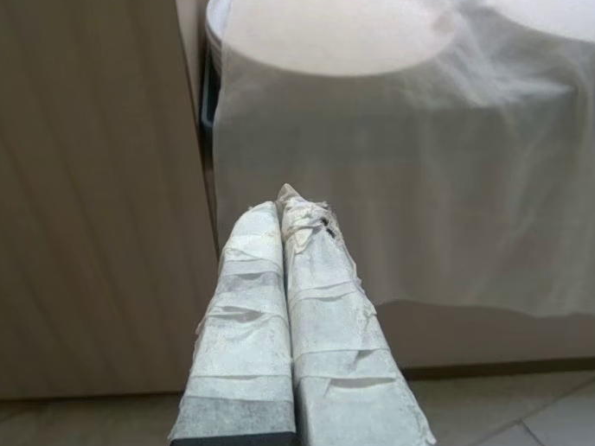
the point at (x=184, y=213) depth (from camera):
52.8 centimeters
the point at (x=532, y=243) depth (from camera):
60.6 centimeters
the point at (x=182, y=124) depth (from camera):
46.2 centimeters
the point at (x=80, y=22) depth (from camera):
39.6 centimeters
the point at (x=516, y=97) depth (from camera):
51.3 centimeters
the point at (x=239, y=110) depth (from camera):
48.9 centimeters
